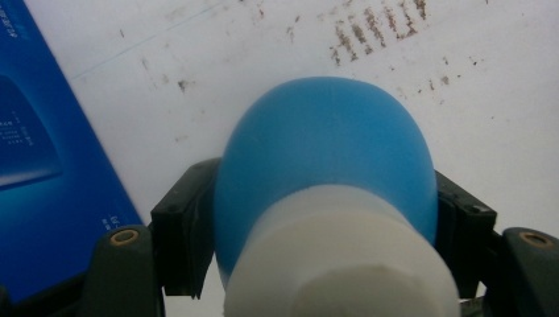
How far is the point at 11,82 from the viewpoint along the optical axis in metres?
0.18

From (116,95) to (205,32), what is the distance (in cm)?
8.6

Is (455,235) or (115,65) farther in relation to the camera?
(115,65)

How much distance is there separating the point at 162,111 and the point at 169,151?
0.03 meters

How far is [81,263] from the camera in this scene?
0.18 meters

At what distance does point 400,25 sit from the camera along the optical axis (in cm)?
20.2

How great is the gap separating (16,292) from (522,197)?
33.9 centimetres

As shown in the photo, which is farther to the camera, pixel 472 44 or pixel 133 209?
pixel 133 209

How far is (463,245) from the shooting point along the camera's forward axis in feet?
0.26

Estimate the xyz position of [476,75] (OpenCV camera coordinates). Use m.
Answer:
(0.143, -0.060, 0.206)

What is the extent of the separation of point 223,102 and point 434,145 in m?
0.17

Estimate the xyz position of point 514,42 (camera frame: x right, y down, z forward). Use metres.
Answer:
(0.165, -0.081, 0.200)

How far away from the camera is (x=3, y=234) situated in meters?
0.15

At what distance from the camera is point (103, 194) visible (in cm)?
21.6

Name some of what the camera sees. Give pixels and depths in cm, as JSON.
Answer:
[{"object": "blue bottle", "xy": [323, 164], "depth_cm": 7.6}]

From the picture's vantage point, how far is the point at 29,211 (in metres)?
0.16

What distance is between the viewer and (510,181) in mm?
221

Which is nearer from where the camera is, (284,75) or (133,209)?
(284,75)
